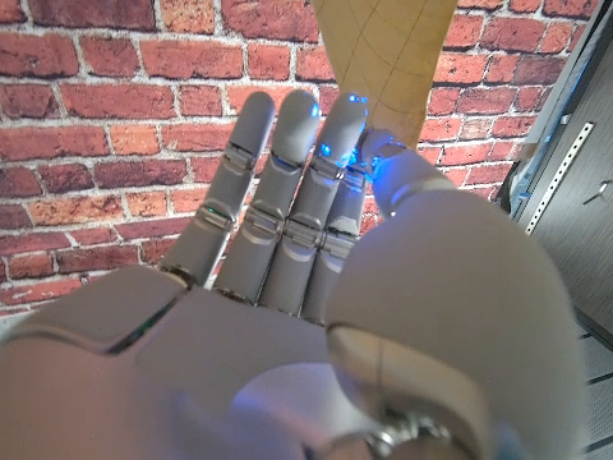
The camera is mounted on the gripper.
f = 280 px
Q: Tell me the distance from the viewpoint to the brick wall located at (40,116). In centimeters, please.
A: 51.1 cm
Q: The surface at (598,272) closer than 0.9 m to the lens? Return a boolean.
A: false
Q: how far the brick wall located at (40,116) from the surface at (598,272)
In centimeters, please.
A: 234.6 cm
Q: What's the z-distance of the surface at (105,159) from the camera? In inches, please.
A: 22.7 in
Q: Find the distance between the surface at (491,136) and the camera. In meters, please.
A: 0.838 m
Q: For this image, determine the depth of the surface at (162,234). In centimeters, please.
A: 70.6 cm
